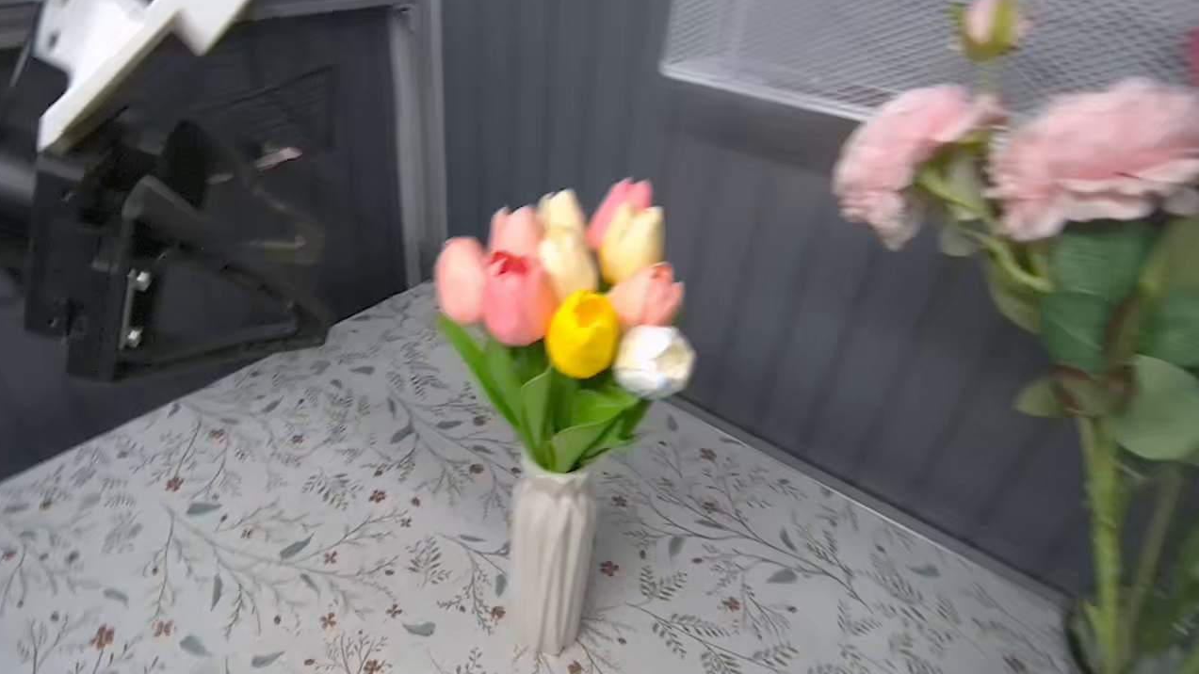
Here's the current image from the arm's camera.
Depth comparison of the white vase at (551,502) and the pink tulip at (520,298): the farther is the white vase.
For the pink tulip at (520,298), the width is 3.6 centimeters.
